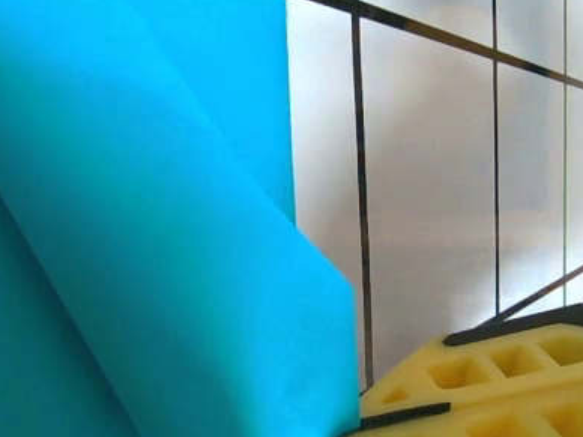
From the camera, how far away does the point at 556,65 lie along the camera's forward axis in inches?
11.94

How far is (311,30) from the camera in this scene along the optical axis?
0.14 meters

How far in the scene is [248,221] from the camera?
3.62 inches

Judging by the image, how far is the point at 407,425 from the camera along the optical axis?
112mm

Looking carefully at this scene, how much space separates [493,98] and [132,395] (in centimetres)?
19.3

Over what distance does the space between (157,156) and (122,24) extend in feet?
0.06

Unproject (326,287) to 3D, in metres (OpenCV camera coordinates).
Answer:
(0.006, 0.012, 0.107)

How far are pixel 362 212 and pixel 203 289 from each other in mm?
79

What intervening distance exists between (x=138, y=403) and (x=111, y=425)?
0.44 inches

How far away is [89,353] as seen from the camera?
8.8 cm

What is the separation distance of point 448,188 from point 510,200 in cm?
6.1

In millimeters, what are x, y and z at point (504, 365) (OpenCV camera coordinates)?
(46, 32, 132)

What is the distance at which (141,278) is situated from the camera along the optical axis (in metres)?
0.08

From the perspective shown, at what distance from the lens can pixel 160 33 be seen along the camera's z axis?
10.2cm

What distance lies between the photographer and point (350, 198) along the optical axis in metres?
0.15

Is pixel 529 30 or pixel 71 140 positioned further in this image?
pixel 529 30

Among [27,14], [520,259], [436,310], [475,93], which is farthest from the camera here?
[520,259]

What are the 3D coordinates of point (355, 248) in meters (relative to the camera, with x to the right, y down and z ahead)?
(0.016, 0.008, 0.155)

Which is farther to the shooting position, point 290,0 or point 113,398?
point 290,0

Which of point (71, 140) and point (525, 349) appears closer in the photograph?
point (71, 140)

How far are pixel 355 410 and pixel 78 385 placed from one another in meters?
0.06

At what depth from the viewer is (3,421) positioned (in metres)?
0.08

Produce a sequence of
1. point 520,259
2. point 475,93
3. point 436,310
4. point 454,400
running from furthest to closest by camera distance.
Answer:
point 520,259 > point 475,93 > point 436,310 > point 454,400
